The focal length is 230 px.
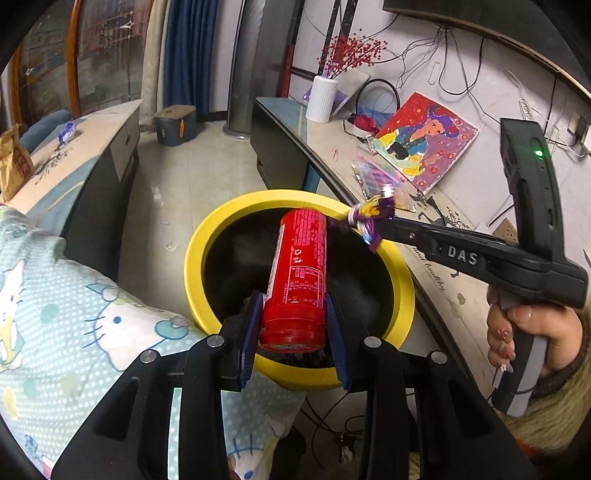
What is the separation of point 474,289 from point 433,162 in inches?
15.85

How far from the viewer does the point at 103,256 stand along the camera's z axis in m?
0.565

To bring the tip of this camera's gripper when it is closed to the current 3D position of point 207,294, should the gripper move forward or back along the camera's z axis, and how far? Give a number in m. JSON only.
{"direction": "forward", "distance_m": 0.083}

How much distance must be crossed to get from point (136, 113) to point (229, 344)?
1.448 meters

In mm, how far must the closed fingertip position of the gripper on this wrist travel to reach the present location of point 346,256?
251

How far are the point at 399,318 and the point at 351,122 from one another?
906 mm

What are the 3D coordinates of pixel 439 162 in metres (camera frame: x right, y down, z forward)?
(0.446, -0.247, 0.561)

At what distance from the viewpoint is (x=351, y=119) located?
2.874ft

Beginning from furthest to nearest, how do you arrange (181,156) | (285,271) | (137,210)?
(181,156)
(137,210)
(285,271)

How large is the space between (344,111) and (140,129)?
162.4 cm

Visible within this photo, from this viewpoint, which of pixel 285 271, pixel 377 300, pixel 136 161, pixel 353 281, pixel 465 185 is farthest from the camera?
pixel 136 161

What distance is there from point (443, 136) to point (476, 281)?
0.456 m

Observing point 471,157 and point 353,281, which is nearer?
point 353,281

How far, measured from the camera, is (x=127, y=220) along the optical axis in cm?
88.0

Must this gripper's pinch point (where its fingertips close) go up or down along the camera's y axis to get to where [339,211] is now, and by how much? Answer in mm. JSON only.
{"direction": "up", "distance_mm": 83}

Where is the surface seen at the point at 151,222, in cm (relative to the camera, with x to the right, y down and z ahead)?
(-66.0, -9.8, 90.7)

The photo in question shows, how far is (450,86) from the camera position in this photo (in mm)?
485

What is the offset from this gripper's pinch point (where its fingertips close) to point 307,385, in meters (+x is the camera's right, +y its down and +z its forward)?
(0.011, 0.080, 0.026)

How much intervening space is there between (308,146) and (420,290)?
517 mm

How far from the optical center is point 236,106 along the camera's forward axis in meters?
1.423

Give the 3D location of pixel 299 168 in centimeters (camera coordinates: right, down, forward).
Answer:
(1.9, -24.6, 72.2)

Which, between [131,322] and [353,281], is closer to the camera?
[131,322]

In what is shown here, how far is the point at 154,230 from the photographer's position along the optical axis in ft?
2.890

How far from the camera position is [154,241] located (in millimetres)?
845

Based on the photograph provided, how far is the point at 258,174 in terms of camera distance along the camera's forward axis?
128.5cm

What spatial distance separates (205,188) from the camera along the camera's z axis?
44.15 inches
